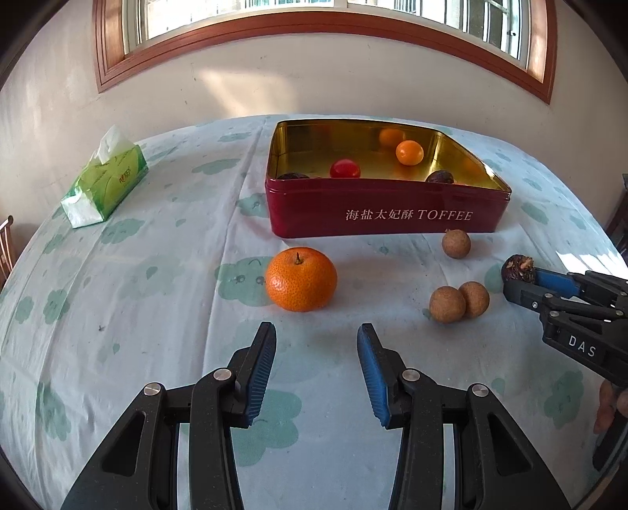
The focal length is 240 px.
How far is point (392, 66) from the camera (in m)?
0.449
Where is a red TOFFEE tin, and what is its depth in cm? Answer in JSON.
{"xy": [387, 214], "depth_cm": 18.1}
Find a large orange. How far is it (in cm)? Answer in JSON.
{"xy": [301, 279], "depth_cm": 12.9}
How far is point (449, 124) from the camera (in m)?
0.556
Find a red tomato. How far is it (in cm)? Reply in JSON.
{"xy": [344, 170], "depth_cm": 22.8}
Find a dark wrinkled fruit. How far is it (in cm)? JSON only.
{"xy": [519, 268], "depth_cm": 14.5}
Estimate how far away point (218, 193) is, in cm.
24.2
